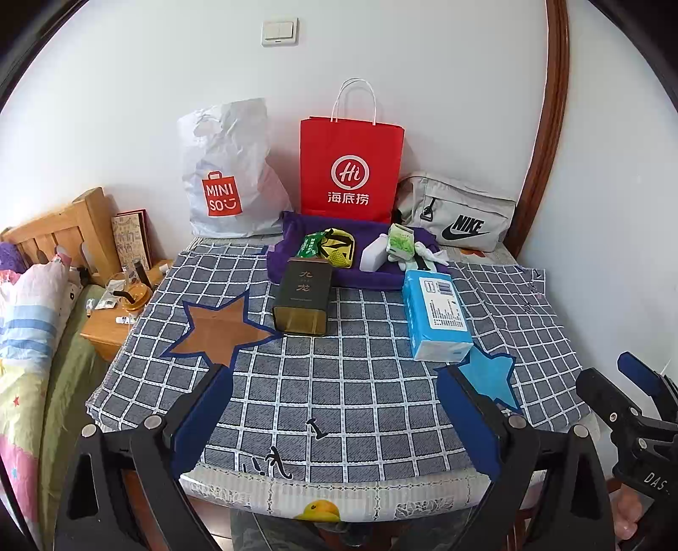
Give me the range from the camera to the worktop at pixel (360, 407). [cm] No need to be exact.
About 32 centimeters from the camera.

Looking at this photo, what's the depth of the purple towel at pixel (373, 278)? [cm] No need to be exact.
47 centimeters.

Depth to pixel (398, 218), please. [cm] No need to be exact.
Roughly 67 centimeters from the viewpoint.

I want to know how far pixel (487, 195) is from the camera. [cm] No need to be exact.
Estimated at 57 centimeters.

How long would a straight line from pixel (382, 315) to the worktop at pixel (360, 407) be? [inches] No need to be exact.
I'd say 7 inches.

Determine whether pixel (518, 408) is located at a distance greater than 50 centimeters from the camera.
No

